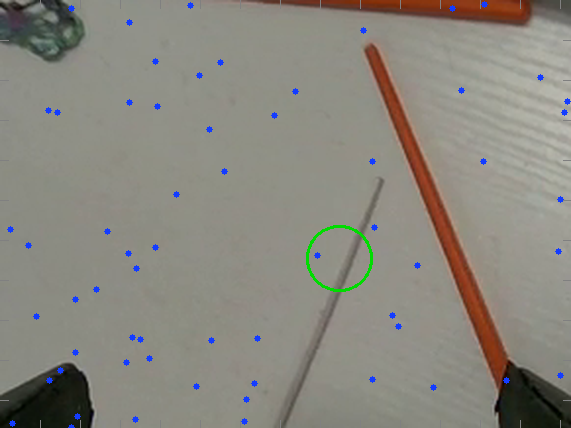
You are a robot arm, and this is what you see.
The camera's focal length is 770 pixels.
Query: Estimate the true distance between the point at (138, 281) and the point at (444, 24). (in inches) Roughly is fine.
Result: 6 inches.
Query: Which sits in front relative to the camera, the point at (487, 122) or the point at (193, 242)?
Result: The point at (487, 122).
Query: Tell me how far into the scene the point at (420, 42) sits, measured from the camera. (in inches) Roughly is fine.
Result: 10 inches.
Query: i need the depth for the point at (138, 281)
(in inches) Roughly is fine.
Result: 12 inches.
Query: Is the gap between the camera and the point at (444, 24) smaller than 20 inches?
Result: Yep.
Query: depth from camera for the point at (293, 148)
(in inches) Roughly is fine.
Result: 11 inches.
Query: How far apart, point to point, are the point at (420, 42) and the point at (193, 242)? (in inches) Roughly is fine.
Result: 4 inches.
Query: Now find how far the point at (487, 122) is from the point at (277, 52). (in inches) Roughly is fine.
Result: 3 inches.
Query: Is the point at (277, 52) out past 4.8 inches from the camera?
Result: Yep.
